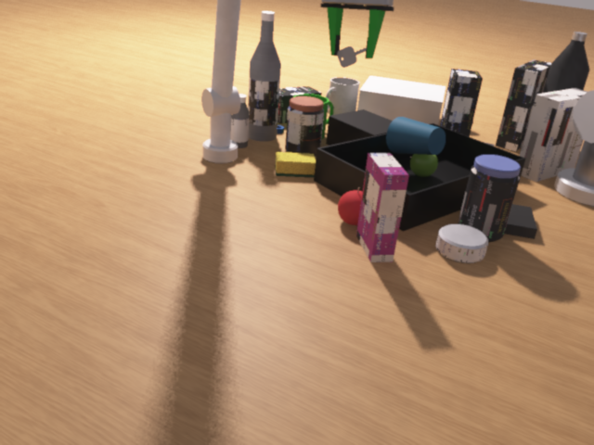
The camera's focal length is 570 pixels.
- Which object has the greater depth, the sponge at pixel 295,164 or the can at pixel 461,244? Reply in plain English.
- When the sponge at pixel 295,164 and the can at pixel 461,244 are compared by camera distance, the farther is the sponge.
- Determine whether the spot at 331,72 is located at a distance greater than 100 centimetres from the camera. Yes or no?
- yes
- Tell me how far it is between the jar at pixel 490,195 and the can at pixel 461,244. Reply in plain English.
- From the jar at pixel 490,195 to the can at pixel 461,244 it is 11 centimetres.
- Say the depth of the spot at 218,81. Reply in plain English.
- As far as I can tell, the spot at 218,81 is 120 centimetres from the camera.
- what is distance of the spot at 439,107 to the camera
Reply in plain English.
- The spot at 439,107 sits 153 centimetres from the camera.
- Estimate how far from the lens the spot at 310,172 is. Reply in plain English.
- Seen from the camera, the spot at 310,172 lies at a depth of 125 centimetres.
- whats closer to the camera the jar at pixel 490,195 or the bottle at pixel 240,124
Reply in plain English.
- When the jar at pixel 490,195 and the bottle at pixel 240,124 are compared by distance to the camera, the closer is the jar.
- Which one is closer to the lens, the spot at 323,85 or the spot at 98,425, in this image? Reply in plain English.
- In the comparison between the spot at 323,85 and the spot at 98,425, the closer to the camera is the spot at 98,425.
